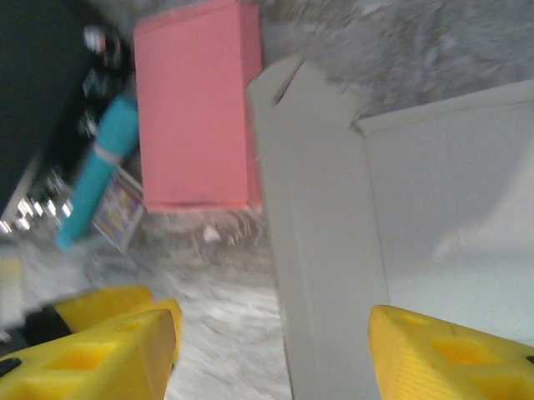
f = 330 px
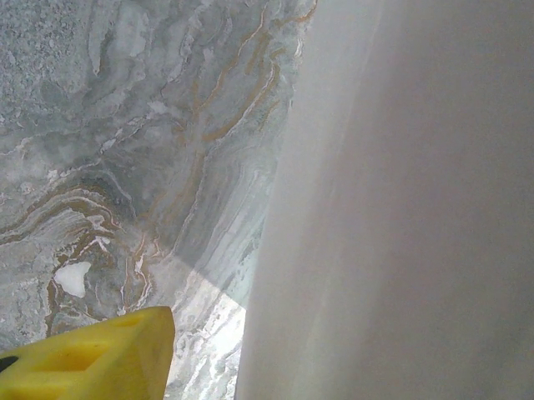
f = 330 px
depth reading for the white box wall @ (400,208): 0.19 m
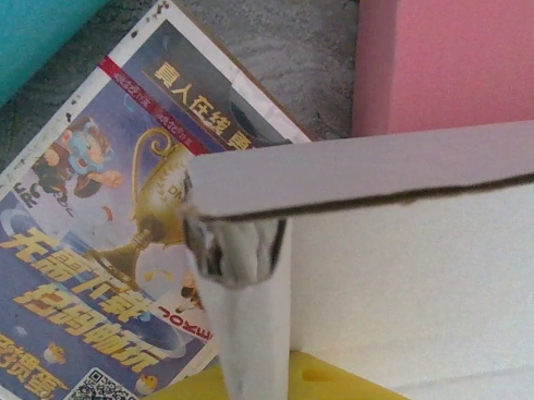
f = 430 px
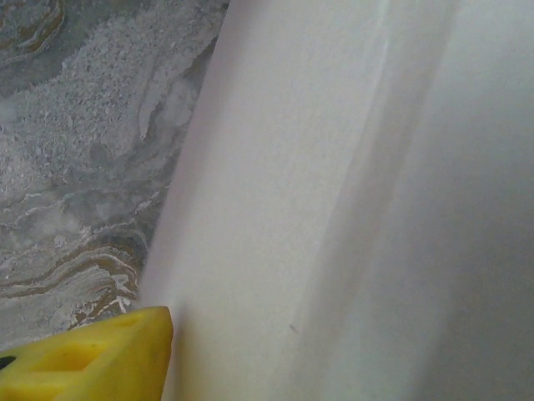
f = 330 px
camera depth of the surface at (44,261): 0.17 m
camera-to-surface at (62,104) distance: 0.17 m
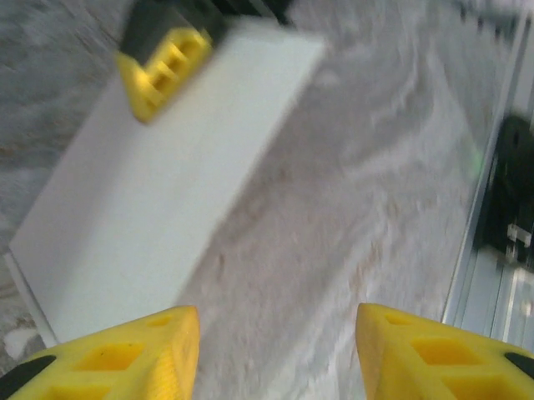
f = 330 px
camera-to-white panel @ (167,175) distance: 0.17 m
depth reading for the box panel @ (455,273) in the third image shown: 0.08 m
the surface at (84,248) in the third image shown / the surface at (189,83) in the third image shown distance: 0.04 m
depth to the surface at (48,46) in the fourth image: 0.17 m
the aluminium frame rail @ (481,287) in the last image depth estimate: 0.31 m
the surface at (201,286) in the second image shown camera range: 0.18 m
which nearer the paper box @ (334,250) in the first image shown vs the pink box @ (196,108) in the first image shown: the paper box
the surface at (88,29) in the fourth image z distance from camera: 0.17 m
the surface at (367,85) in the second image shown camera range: 0.18 m
